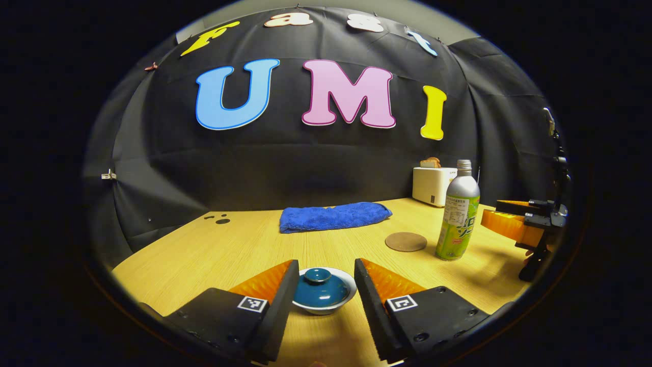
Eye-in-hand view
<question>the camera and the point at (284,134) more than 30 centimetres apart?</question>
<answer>Yes</answer>
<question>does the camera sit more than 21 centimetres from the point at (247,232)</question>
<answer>Yes</answer>
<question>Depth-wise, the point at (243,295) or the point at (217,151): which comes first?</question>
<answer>The point at (243,295) sits closer.</answer>
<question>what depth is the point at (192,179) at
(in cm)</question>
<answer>50.4 centimetres from the camera.</answer>
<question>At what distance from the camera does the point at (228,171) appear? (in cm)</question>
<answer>About 53.2 centimetres.</answer>
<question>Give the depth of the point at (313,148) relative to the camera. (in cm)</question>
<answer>Roughly 56.2 centimetres from the viewpoint.</answer>
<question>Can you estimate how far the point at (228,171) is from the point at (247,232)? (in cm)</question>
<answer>Around 27.5 centimetres.</answer>
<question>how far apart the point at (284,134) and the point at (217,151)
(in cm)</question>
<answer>26.6 centimetres or so.</answer>
